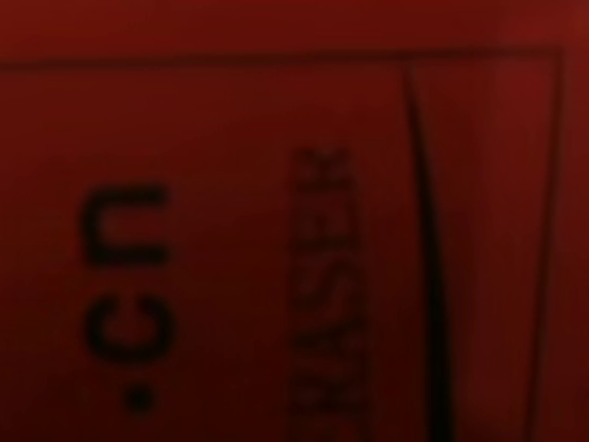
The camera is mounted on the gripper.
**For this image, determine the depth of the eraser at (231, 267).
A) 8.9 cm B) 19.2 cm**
A

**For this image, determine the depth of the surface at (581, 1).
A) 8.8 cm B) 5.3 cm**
A

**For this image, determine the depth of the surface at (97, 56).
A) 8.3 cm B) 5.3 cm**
A

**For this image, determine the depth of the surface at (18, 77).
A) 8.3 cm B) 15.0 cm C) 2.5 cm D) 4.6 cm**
A

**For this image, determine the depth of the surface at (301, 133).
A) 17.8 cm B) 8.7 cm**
B

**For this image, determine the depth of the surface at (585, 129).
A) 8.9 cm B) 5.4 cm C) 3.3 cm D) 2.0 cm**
A

